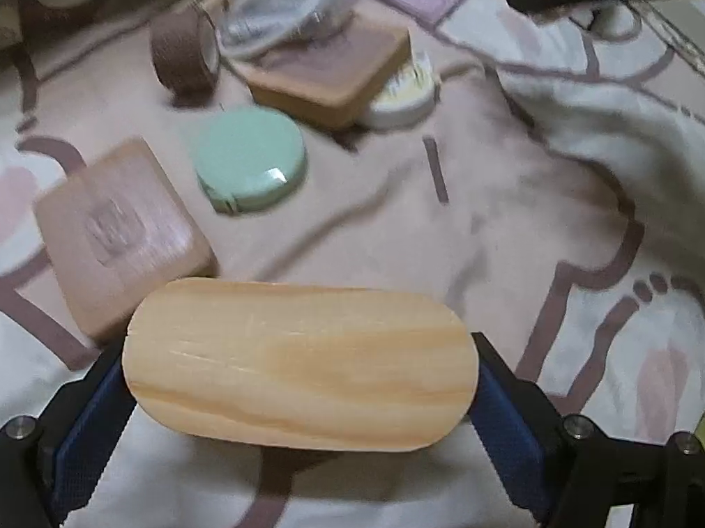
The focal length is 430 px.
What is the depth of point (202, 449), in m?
0.14
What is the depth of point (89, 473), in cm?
7.2
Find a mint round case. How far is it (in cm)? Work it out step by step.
Position in the image: (251, 161)
Opposite edges: (195, 172), (305, 145)
Apparent span = sqrt((305 - 195)^2 + (172 - 145)^2) = 113 px
True span ≈ 4.9 cm
Depth = focal length * true span / apparent span = 430 * 4.9 / 113 = 18.6 cm
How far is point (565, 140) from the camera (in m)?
0.22
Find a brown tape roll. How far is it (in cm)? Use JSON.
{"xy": [185, 53], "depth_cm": 19.0}
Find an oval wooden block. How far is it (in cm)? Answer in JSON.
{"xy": [300, 363], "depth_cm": 8.9}
